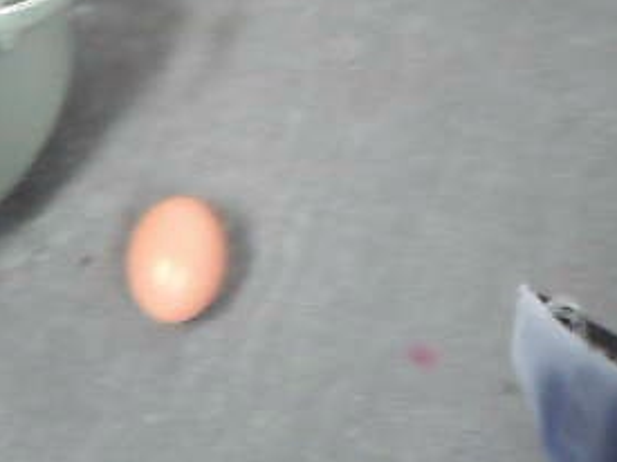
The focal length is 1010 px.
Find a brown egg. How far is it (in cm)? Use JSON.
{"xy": [178, 256], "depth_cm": 43.0}
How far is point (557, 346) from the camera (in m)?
0.12
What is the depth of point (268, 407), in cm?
42.2
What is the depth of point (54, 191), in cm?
50.0
